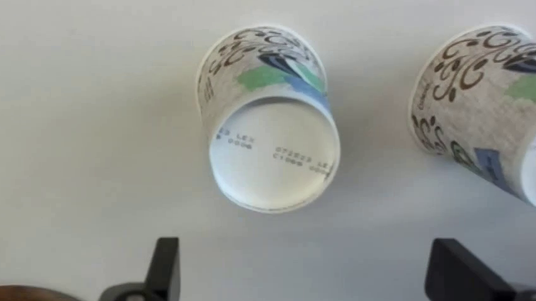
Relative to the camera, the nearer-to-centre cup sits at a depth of 8 inches.
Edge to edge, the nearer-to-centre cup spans 2 inches.
